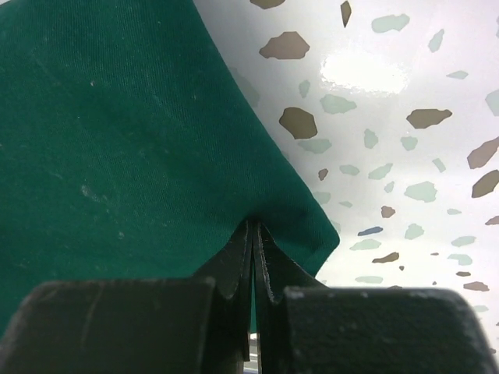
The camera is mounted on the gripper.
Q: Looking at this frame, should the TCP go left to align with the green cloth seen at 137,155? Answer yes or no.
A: Yes.
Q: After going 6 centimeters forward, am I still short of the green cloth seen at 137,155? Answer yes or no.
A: No.
